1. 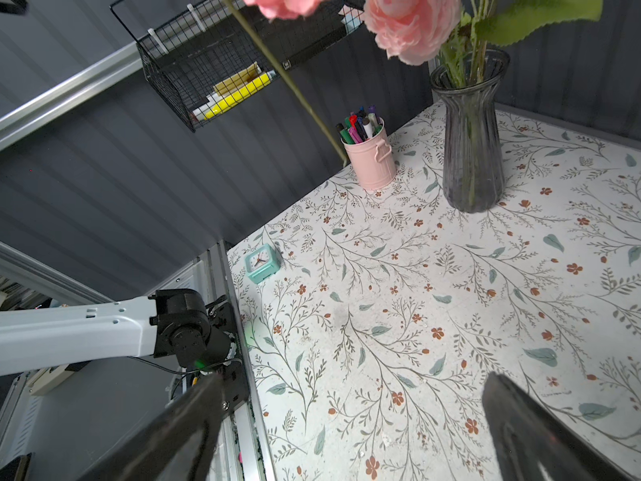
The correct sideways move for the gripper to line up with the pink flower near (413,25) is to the right.
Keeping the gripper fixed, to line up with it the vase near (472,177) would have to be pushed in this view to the left.
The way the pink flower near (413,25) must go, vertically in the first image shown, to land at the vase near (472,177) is down.
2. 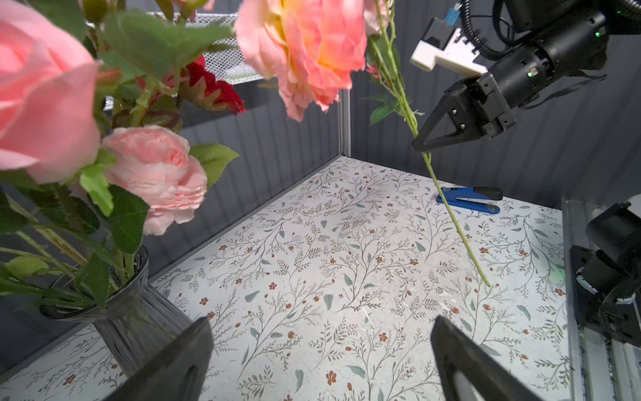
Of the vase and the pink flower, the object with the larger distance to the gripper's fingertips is the vase.
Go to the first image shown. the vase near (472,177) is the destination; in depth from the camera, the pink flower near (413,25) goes farther
